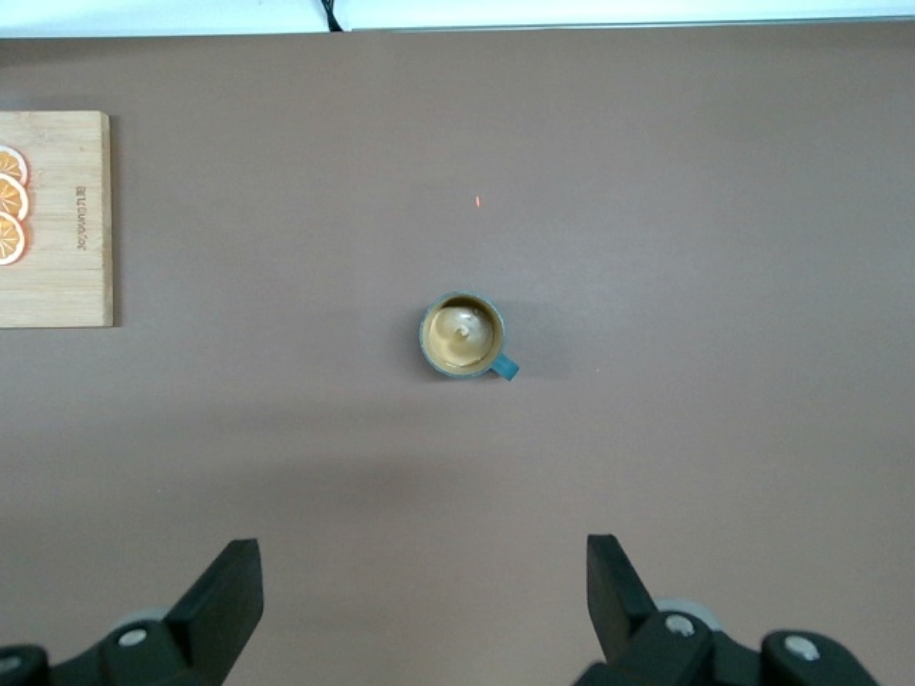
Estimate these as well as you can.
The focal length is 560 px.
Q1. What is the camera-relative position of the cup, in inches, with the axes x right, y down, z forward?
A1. (0.1, -0.8, 24.6)

